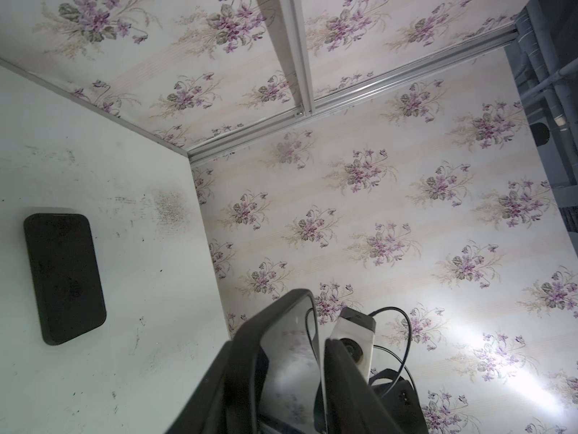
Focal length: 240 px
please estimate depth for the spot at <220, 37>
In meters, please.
The camera is 0.440 m from the spot at <220, 37>.

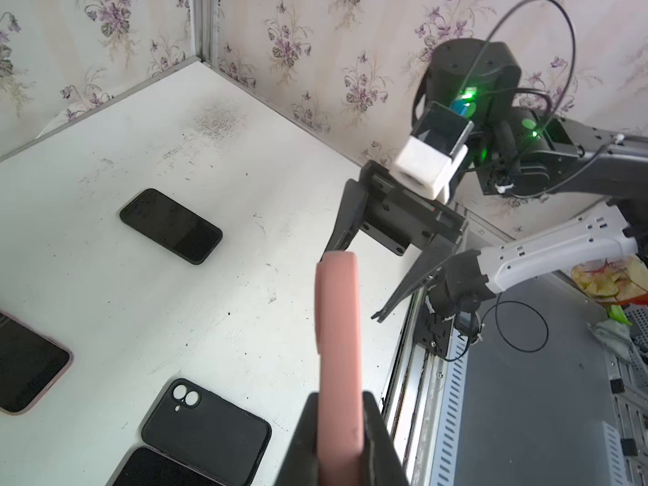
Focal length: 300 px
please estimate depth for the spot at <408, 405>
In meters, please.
The camera is 0.511 m from the spot at <408, 405>.

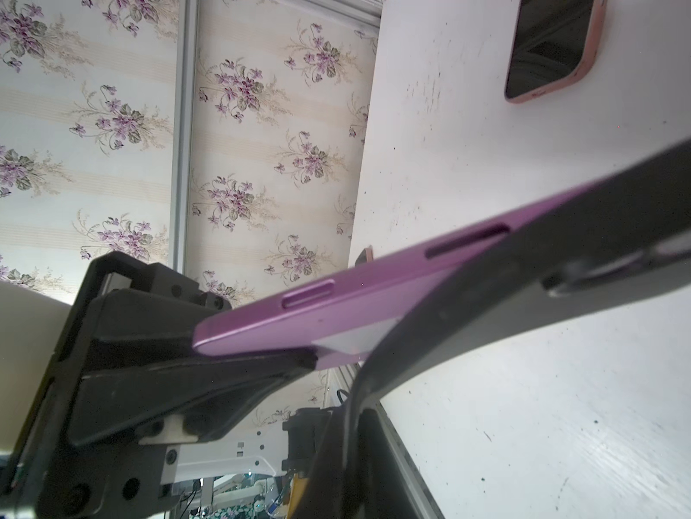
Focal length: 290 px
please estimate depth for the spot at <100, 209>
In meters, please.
The camera is 0.621 m from the spot at <100, 209>.

